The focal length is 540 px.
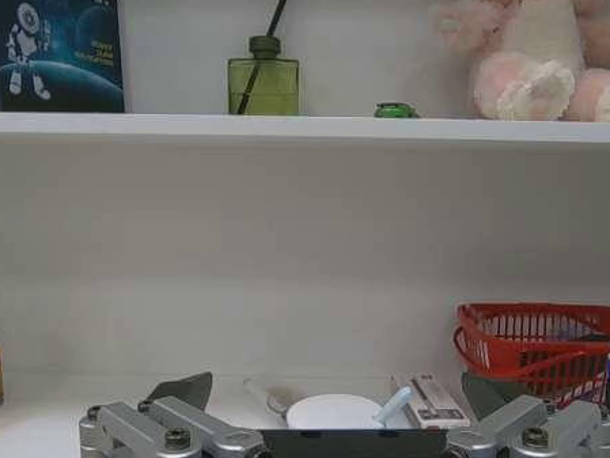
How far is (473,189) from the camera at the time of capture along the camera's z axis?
71.2 cm

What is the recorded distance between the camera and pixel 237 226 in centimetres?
71.9

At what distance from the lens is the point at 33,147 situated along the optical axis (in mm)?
709

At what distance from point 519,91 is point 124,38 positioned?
485mm

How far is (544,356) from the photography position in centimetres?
56.1

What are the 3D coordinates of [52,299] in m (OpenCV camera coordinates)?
(-0.351, 0.099, 0.734)

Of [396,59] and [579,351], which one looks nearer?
[579,351]

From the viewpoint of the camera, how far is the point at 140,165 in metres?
0.71

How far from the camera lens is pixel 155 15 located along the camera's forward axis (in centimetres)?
69.1

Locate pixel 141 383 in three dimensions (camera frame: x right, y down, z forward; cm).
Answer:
(-22.2, 21.2, 71.3)

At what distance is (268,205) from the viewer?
2.348 ft

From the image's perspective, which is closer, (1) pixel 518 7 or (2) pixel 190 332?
(1) pixel 518 7

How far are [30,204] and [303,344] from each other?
1.365 ft

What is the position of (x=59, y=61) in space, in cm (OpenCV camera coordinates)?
(-27.0, -18.3, 59.6)

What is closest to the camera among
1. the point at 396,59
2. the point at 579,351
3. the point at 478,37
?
the point at 579,351

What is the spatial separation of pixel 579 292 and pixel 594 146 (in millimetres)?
288

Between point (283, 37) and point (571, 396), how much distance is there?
0.55 metres

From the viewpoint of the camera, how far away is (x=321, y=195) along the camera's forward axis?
2.340 feet

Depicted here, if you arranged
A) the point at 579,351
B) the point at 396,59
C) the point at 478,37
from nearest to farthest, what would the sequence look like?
1. the point at 579,351
2. the point at 478,37
3. the point at 396,59

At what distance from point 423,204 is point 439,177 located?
41mm

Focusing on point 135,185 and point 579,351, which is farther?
point 135,185

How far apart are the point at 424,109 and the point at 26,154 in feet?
1.73

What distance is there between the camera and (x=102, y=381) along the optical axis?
714mm
